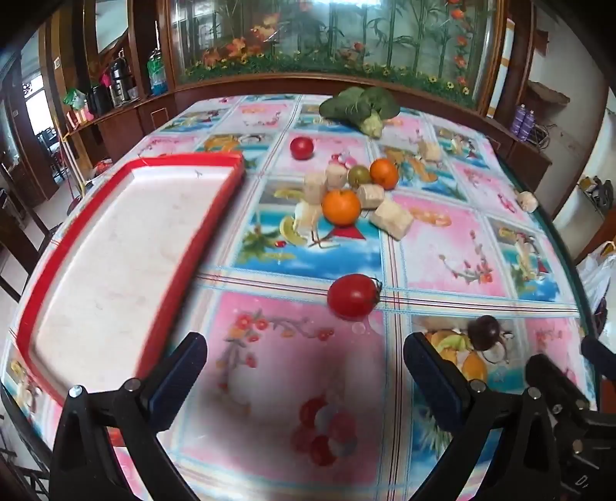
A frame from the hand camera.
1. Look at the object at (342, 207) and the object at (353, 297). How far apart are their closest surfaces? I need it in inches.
2.6 inches
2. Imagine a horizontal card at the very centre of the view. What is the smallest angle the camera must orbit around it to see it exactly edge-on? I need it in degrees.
50 deg
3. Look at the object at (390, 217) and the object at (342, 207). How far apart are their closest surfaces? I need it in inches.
0.4 inches
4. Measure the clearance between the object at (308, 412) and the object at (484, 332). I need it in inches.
4.7 inches
